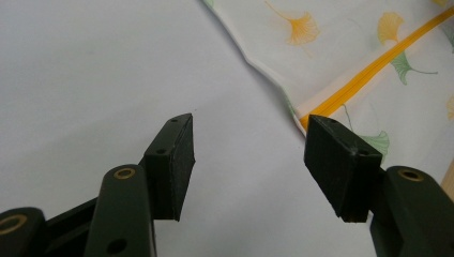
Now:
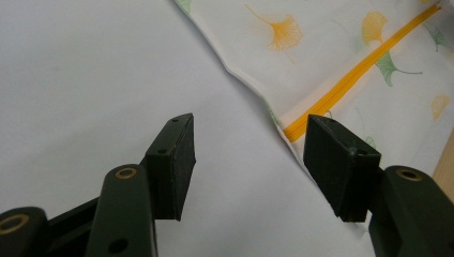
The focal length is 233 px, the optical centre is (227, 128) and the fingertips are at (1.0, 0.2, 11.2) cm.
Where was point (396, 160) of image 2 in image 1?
[409, 157]
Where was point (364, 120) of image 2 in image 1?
[378, 116]
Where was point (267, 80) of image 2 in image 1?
[285, 72]
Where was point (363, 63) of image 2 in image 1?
[378, 61]
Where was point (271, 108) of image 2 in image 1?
[289, 98]
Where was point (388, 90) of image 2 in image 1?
[402, 88]
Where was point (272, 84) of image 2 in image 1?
[290, 75]
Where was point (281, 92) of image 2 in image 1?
[299, 84]
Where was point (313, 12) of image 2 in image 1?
[330, 10]
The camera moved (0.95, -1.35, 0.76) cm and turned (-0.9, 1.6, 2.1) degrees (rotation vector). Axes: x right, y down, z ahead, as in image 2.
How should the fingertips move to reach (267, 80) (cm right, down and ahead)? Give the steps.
In image 1: (285, 72)
Lens distortion: small, but the shift is too small to rely on once the turn is undone
Depth ≈ 19.6 cm
Right of the camera = (x − centre x) × depth ÷ focal length = (267 − 227) × 19.6 ÷ 233 = 3.4 cm
Down from the camera = (y − centre y) × depth ÷ focal length = (80 − 128) × 19.6 ÷ 233 = -4.0 cm
From the fingertips = (right, down, depth) − fingertips = (3.4, -4.0, 19.6) − (1.0, 0.2, 11.2) = (2.4, -4.2, 8.4) cm
Between the fingers? no
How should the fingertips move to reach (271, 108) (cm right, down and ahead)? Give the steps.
In image 1: (289, 98)
Lens distortion: small
Without the rotation = (289, 98) rotated by (0.9, -1.6, -2.1) degrees = (281, 92)
Parallax in y = 92 − 108 = -16 px
Pixels from centre = 92 − 128 = -36 px
Depth = (focal length × move down − pixels from centre × move ahead) ÷ parallax = (233 × (-1.35) − (-36) × 0.76) ÷ (-16) = (-314.55 − (-27.36)) ÷ (-16) = -287.19 ÷ (-16) = 17.9 cm
Right of the camera = (x − centre x) × depth ÷ focal length = (271 − 227) × 17.9 ÷ 233 = 3.4 cm
Down from the camera = (y − centre y) × depth ÷ focal length = (108 − 128) × 17.9 ÷ 233 = -1.5 cm
From the fingertips = (right, down, depth) − fingertips = (3.4, -1.5, 17.9) − (1.0, 0.2, 11.2) = (2.4, -1.7, 6.7) cm
Between the fingers? no
